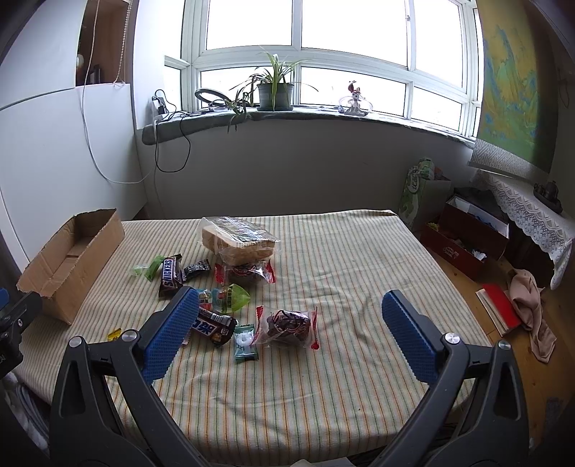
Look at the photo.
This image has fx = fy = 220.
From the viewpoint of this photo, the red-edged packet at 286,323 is 21.4 centimeters away.
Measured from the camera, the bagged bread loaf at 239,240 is 29.5 centimeters away.
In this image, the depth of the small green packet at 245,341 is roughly 22.0 centimeters.
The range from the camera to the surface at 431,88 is 126.2 centimeters.
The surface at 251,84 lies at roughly 68.4 centimeters from the camera.
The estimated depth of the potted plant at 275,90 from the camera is 67.0 centimeters.
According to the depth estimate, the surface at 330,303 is 27.3 centimeters from the camera.
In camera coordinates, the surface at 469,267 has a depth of 60.6 centimeters.
